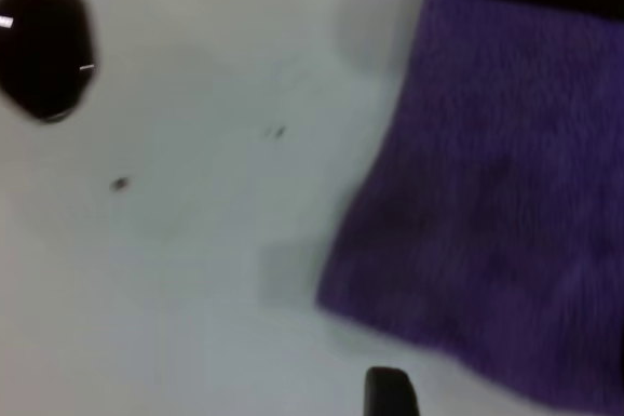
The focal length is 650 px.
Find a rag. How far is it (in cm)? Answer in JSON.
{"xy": [497, 185], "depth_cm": 19.8}
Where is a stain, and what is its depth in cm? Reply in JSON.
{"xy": [40, 47], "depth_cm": 21.6}
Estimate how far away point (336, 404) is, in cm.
23.0
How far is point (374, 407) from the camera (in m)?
0.105
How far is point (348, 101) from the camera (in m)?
0.211
